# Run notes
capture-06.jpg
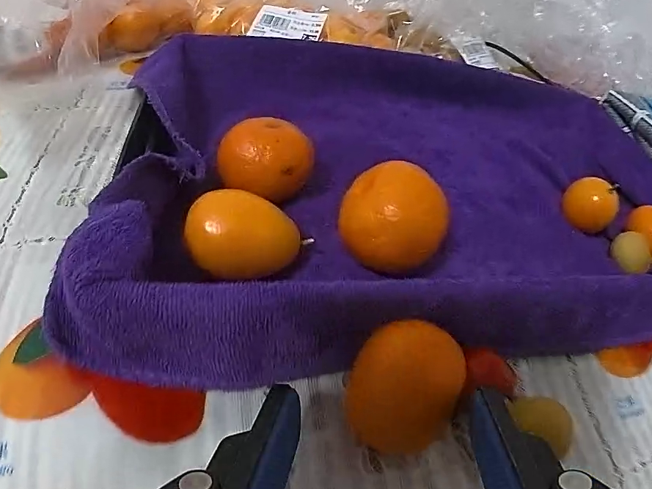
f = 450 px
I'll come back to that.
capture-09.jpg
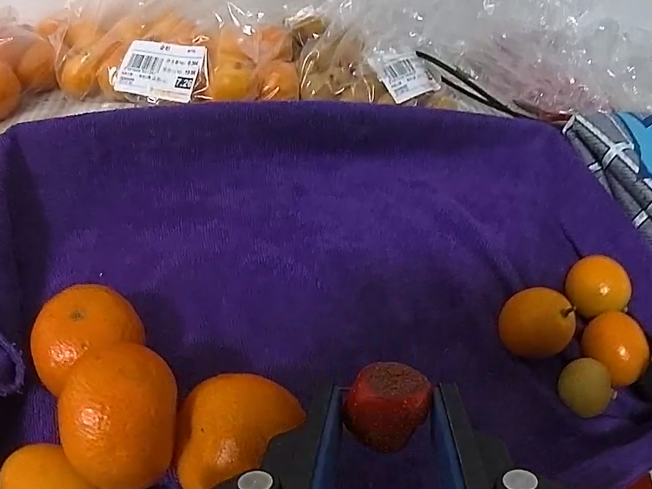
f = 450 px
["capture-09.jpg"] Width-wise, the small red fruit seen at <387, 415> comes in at 0.021 metres.
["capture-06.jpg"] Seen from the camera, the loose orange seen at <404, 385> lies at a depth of 0.118 metres.
